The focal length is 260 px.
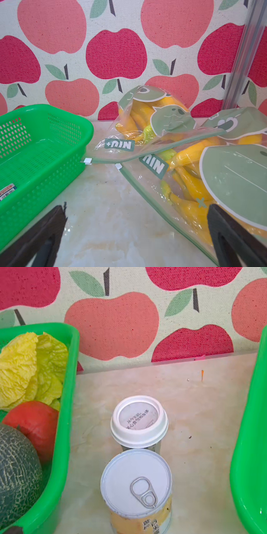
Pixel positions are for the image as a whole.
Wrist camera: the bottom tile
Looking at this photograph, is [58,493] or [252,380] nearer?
[58,493]

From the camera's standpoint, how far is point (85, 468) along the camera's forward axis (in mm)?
362

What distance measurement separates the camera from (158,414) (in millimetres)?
312

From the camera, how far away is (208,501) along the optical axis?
0.305 metres

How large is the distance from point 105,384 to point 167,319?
0.173 m

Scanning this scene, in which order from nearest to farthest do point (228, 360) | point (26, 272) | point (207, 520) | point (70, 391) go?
point (207, 520) < point (70, 391) < point (26, 272) < point (228, 360)

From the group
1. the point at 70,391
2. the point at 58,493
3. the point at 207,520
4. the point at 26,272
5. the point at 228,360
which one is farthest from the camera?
the point at 228,360

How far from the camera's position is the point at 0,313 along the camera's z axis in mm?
484

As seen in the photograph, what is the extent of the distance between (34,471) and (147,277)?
35.5cm

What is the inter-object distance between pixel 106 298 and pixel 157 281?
3.86 inches

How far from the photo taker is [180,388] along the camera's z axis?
18.10 inches

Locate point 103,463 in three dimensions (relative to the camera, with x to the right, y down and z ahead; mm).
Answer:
(-41, 82, 364)

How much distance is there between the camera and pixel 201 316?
1.661 ft

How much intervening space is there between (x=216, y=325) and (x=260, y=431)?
11.97 inches

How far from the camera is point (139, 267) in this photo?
1.463 ft

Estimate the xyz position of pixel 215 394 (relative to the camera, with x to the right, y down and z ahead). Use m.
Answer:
(0.144, -0.010, 0.437)

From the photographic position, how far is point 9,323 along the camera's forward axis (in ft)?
1.629

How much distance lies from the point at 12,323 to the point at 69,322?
0.349 feet

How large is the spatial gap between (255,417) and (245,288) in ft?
1.030

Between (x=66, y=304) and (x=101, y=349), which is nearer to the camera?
(x=66, y=304)

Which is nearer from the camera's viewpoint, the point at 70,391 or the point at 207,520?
the point at 207,520

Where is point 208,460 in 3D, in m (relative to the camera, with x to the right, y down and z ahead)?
(0.103, 0.076, 0.345)

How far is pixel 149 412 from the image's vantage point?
0.318m
